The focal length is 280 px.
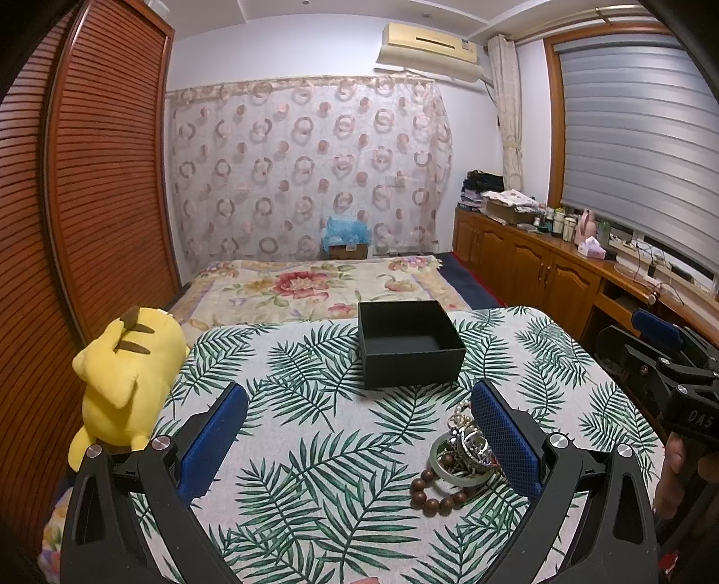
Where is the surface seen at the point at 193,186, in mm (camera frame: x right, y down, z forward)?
(-1315, -946, 1756)

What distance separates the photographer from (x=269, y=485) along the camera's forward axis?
216 mm

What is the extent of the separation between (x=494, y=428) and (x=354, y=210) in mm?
2222

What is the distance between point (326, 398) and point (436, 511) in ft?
0.615

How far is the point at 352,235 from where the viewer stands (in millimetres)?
2139

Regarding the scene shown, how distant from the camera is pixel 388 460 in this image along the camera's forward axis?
249 mm

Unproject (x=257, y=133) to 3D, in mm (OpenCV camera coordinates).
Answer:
(-773, -1308, 1693)

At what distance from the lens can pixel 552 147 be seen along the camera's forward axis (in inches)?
55.75

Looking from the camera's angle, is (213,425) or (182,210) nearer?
(213,425)

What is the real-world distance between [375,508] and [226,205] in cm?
222.1

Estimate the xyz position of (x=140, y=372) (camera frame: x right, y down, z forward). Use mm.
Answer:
(-479, 145, 452)

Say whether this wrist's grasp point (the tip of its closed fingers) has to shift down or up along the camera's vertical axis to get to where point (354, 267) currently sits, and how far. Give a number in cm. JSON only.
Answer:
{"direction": "up", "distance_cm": 24.1}

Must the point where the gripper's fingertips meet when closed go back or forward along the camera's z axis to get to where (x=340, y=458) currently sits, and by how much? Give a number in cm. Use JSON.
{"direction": "forward", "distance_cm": 12.0}

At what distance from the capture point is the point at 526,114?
1.537m

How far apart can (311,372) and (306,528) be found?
8.39 inches

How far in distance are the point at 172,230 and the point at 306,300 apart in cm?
158.6

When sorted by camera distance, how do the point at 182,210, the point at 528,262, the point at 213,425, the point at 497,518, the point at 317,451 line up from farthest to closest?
the point at 182,210
the point at 528,262
the point at 317,451
the point at 497,518
the point at 213,425

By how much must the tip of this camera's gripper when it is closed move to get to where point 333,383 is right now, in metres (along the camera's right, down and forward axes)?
(-0.033, 0.066, 0.217)

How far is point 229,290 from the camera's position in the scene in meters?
1.171

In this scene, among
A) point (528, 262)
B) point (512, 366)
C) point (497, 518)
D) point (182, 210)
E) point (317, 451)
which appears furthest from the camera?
point (182, 210)

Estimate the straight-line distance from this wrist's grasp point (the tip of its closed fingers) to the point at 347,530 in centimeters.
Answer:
16.8

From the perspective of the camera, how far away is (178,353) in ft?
1.984

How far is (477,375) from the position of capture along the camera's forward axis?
1.168 feet

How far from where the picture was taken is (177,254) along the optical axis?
1.962 m

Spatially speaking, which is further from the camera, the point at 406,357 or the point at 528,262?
the point at 528,262

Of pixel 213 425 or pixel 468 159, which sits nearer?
pixel 213 425

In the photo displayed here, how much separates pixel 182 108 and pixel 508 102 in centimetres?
261.3
